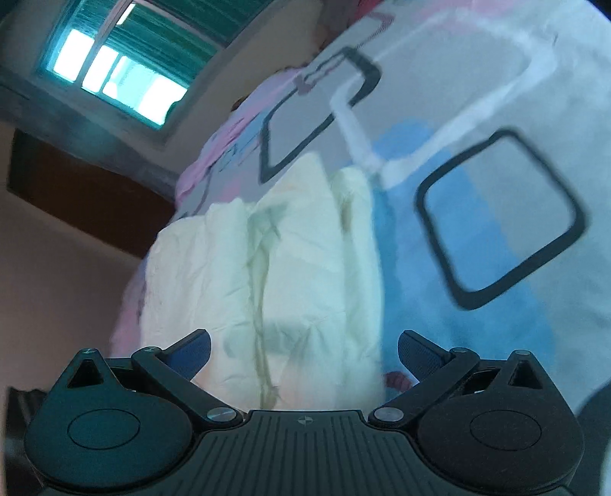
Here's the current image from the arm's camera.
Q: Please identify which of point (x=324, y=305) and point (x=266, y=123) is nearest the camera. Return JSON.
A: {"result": "point (x=324, y=305)"}
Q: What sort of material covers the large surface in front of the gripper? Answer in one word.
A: Fabric
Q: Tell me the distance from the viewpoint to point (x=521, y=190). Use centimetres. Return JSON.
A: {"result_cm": 12.6}
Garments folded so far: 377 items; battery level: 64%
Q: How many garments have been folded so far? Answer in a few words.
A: 377 items
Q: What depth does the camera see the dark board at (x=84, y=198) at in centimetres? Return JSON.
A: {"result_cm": 189.2}
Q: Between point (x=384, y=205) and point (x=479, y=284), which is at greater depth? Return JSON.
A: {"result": "point (x=384, y=205)"}
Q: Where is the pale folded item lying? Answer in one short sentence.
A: It is lying on the patterned sheet, just beyond the gripper.
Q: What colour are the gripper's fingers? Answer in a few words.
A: Black.
